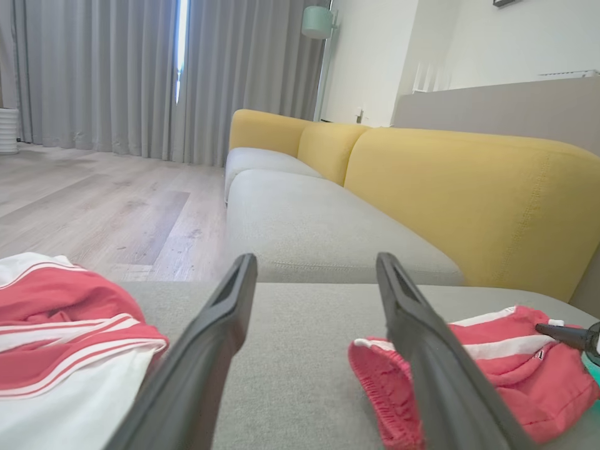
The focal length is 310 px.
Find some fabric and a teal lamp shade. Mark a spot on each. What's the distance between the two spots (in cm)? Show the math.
Fabric: pixel (504, 197), depth ≈ 73.1 cm
Teal lamp shade: pixel (315, 27), depth ≈ 284.3 cm
Gap in the image plane ≈ 195.3 cm
Depth gap = 284.3 - 73.1 = 211.2 cm
Total distance = sqrt(gap in the image plane^2 + depth gap^2) = sqrt(195.3^2 + 211.2^2) = 287.7 cm
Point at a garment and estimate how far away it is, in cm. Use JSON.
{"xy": [532, 367], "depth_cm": 29.6}
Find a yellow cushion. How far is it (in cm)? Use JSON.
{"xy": [327, 138], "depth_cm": 205.2}
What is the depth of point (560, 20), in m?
1.211
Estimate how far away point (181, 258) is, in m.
1.284
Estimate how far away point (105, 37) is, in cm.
283.9
